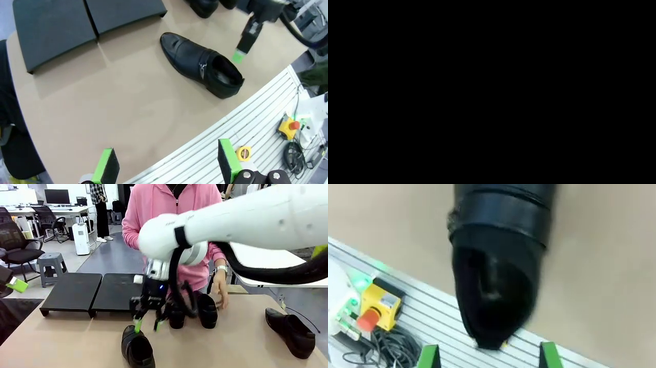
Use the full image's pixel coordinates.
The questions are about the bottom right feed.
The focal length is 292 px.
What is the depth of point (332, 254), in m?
0.60
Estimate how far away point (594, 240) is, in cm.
26.2
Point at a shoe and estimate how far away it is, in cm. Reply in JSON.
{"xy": [506, 198], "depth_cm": 18.2}
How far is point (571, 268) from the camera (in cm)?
28.7
